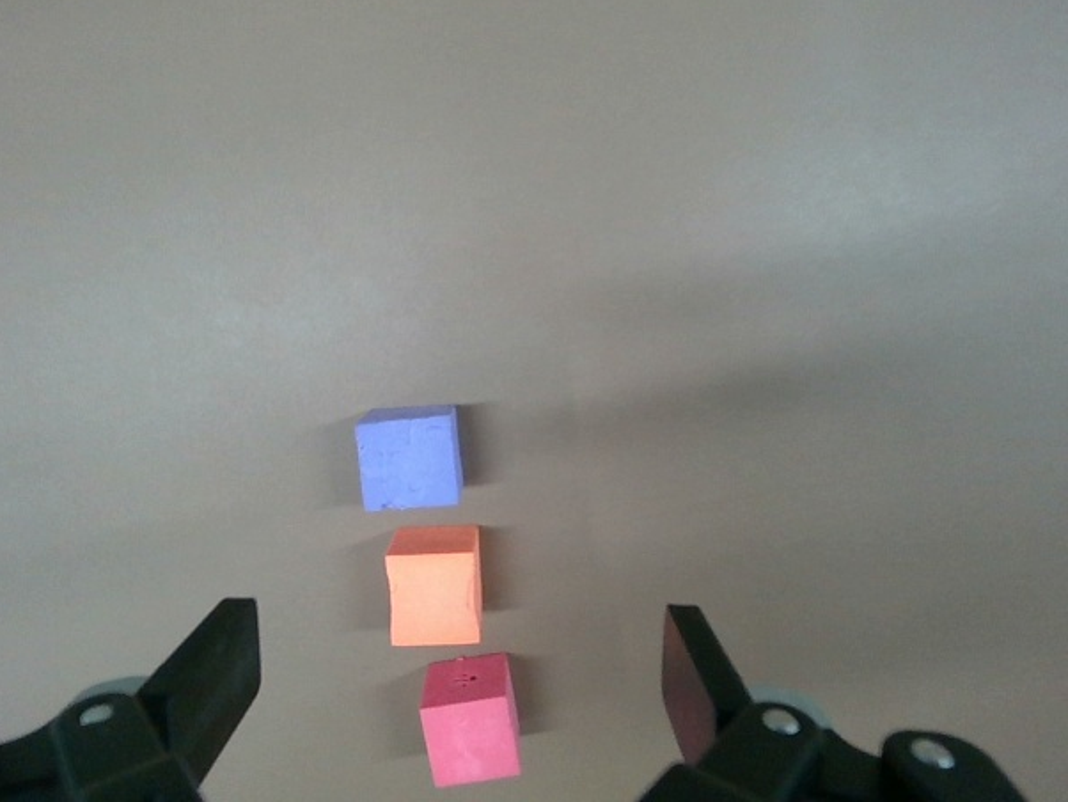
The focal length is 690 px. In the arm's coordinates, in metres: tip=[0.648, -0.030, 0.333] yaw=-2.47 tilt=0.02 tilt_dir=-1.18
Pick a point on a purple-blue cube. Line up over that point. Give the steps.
Purple-blue cube: at (407, 446)
Spot straight below the gripper: (489, 439)
Error right in the picture: about -0.052 m
Error up in the picture: about 0.004 m
Picture right, in the arm's axes = (cos(yaw), sin(yaw)) = (cos(-2.47), sin(-2.47)) = (-0.783, -0.622)
Picture up, in the arm's axes = (-sin(yaw), cos(yaw)) = (0.622, -0.783)
Move = error right * picture right + error up * picture up = -0.052 * (-0.783, -0.622) + 0.004 * (0.622, -0.783) = (0.043, 0.029) m
Target = tip + move = (0.648, -0.030) + (0.043, 0.029) = (0.691, -0.001) m
Distance to move = sqrt(0.043^2 + 0.029^2) = 0.052 m
Already lined up (within 0.02 m)? 0.052 >= 0.02, so no
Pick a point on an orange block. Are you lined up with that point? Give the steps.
Orange block: at (431, 561)
Spot straight below the gripper: (489, 439)
Error right in the picture: about -0.038 m
Error up in the picture: about -0.072 m
Picture right, in the arm's axes = (cos(yaw), sin(yaw)) = (cos(-2.47), sin(-2.47)) = (-0.783, -0.622)
Picture up, in the arm's axes = (-sin(yaw), cos(yaw)) = (0.622, -0.783)
Move = error right * picture right + error up * picture up = -0.038 * (-0.783, -0.622) + (-0.072) * (0.622, -0.783) = (-0.015, 0.080) m
Target = tip + move = (0.648, -0.030) + (-0.015, 0.080) = (0.633, 0.050) m
Distance to move = sqrt((-0.015)^2 + 0.080^2) = 0.081 m
Lined up (within 0.02 m)? 0.081 >= 0.02, so no
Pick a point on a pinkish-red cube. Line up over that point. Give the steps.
Pinkish-red cube: at (471, 723)
Spot straight below the gripper: (489, 439)
Error right in the picture: about -0.015 m
Error up in the picture: about -0.187 m
Picture right, in the arm's axes = (cos(yaw), sin(yaw)) = (cos(-2.47), sin(-2.47)) = (-0.783, -0.622)
Picture up, in the arm's axes = (-sin(yaw), cos(yaw)) = (0.622, -0.783)
Move = error right * picture right + error up * picture up = -0.015 * (-0.783, -0.622) + (-0.187) * (0.622, -0.783) = (-0.105, 0.156) m
Target = tip + move = (0.648, -0.030) + (-0.105, 0.156) = (0.543, 0.126) m
Distance to move = sqrt((-0.105)^2 + 0.156^2) = 0.188 m
Already lined up (within 0.02 m)? 0.188 >= 0.02, so no
